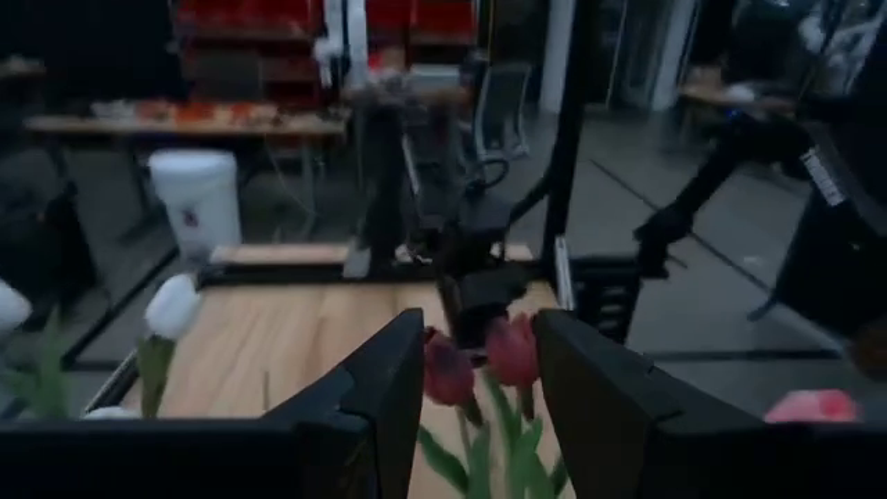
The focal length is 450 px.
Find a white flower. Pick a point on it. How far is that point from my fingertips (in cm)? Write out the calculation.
Where the fingertips would meet: pixel (487, 332), depth ≈ 11.0 cm
White flower: pixel (171, 312), depth ≈ 33.7 cm
Forward = object depth - fingertip depth = 33.7 - 11.0 = 22.7 cm
Right of the fingertips ≈ -21.8 cm
Down from the fingertips ≈ 2.5 cm
Straight-line distance = √(forward² + right² + down²) = √(22.7² + (-21.8)² + 2.5²) = 31.6 cm
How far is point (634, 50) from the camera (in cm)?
538.6
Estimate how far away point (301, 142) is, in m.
3.18
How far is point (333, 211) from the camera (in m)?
3.46
